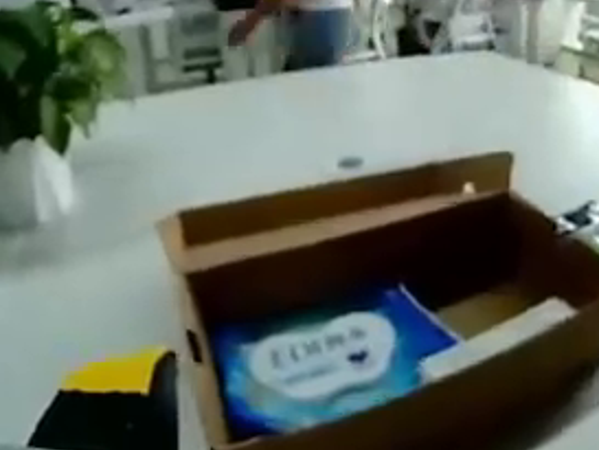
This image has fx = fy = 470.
1. Distance, the blue wipes pack at 321,356 to the potted plant at 9,108?
1) 76.2 centimeters 2) 46.2 centimeters
2) 46.2 centimeters
2. Which sits in front relative to the camera, the spot at 132,196 or the open cardboard shoe box at 396,330?
1) the open cardboard shoe box at 396,330 2) the spot at 132,196
1) the open cardboard shoe box at 396,330
3. What depth would a depth sensor at the camera report for the blue wipes pack at 321,356?
1) 139.4 centimeters 2) 32.9 centimeters 3) 53.2 centimeters 4) 86.1 centimeters
2) 32.9 centimeters
4. Depth of the potted plant at 9,108 from the viewer?
1) 105.2 centimeters 2) 48.1 centimeters
2) 48.1 centimeters
5. Could you tell me how far apart the spot at 391,194 and the open cardboard shoe box at 396,330 really are?
1) 70.8 centimeters 2) 21.6 centimeters 3) 39.1 centimeters
2) 21.6 centimeters
